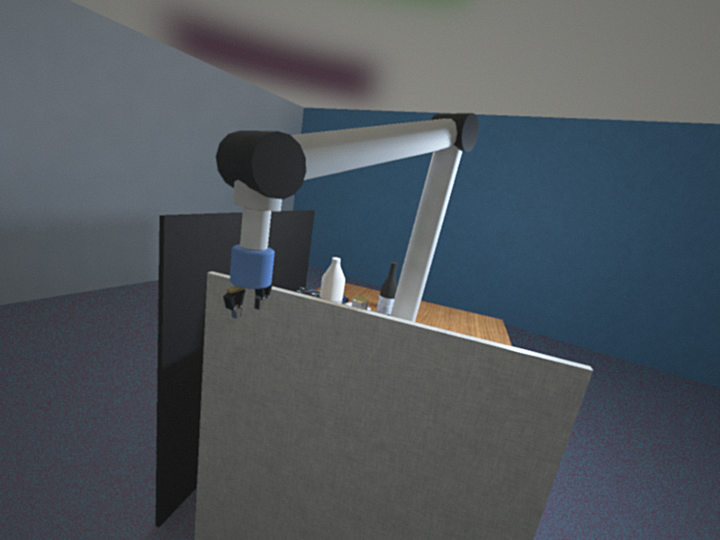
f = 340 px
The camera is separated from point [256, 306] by 2.1 ft.
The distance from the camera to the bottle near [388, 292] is 4.7 ft.
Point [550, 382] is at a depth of 2.6 ft.
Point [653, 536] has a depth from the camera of 5.3 ft.
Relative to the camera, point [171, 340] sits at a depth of 3.8 ft.
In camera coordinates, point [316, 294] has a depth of 5.2 ft.
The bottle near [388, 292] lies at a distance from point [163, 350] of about 2.8 ft.
